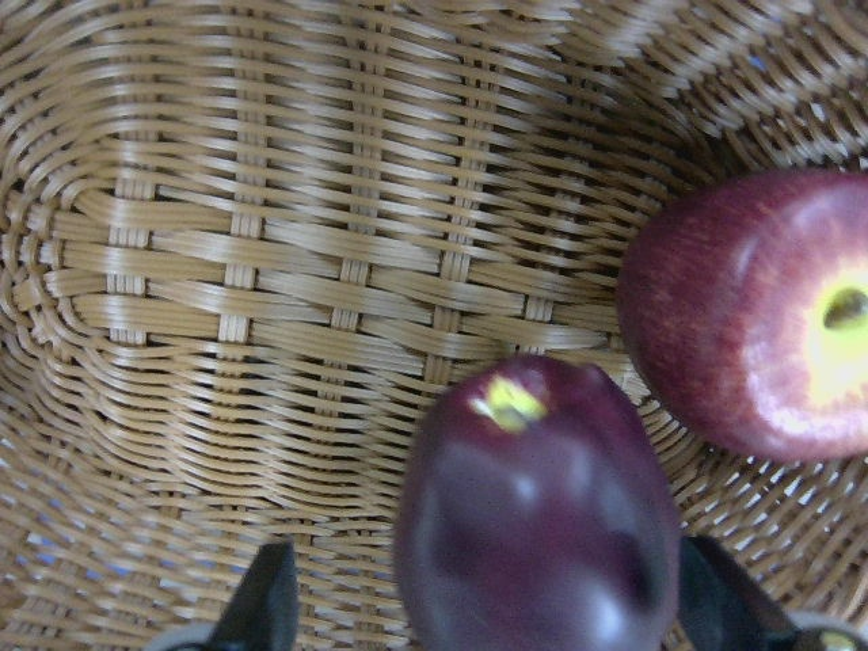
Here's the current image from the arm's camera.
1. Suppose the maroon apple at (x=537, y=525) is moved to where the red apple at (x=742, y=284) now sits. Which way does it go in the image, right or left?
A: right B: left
A
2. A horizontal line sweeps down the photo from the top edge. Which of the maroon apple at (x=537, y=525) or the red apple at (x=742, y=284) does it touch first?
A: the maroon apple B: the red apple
B
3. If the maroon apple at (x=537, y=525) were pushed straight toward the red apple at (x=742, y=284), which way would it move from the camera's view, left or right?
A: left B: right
B
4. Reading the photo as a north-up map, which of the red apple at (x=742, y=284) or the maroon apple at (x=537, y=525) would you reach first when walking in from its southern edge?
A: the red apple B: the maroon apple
B
